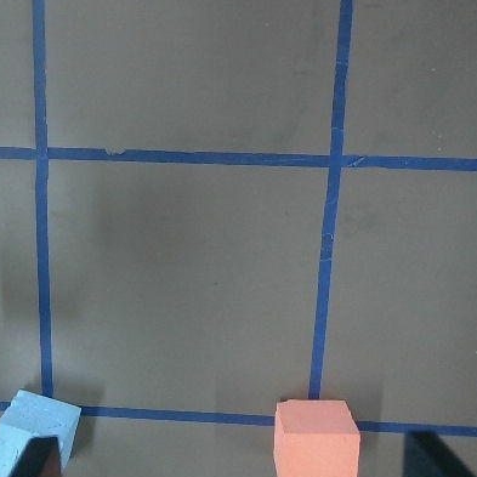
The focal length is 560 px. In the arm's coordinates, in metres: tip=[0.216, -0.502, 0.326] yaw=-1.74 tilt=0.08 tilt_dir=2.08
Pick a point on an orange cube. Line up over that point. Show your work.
Orange cube: pixel (318, 446)
Going straight down, the gripper lands at: (225, 248)
Gap right in the image ≈ 0.075 m
Gap up in the image ≈ -0.159 m
Image right, in the arm's axes = (cos(yaw), sin(yaw)) = (cos(-1.74), sin(-1.74)) = (-0.168, -0.986)
Image up, in the arm's axes = (-sin(yaw), cos(yaw)) = (0.986, -0.168)
Move = gap right × image right + gap up × image up = 0.075 × (-0.168, -0.986) + (-0.159) × (0.986, -0.168) = (-0.169, -0.047) m
Target = tip + move = (0.216, -0.502) + (-0.169, -0.047) = (0.047, -0.549) m
Length of the move = √((-0.169)² + (-0.047)²) = 0.175 m
Lined up before moving (within 0.02 m)? 0.175 ≥ 0.02, so no
